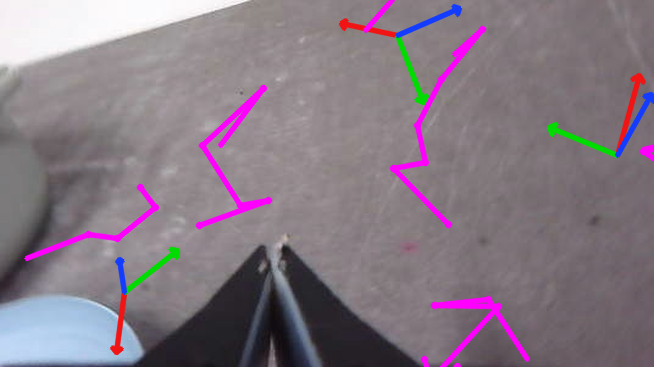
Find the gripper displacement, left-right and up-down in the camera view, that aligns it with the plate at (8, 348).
Needs 0.151 m to the left and 0.147 m down to point at the plate at (8, 348).
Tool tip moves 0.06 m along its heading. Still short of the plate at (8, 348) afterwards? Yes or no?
Yes.
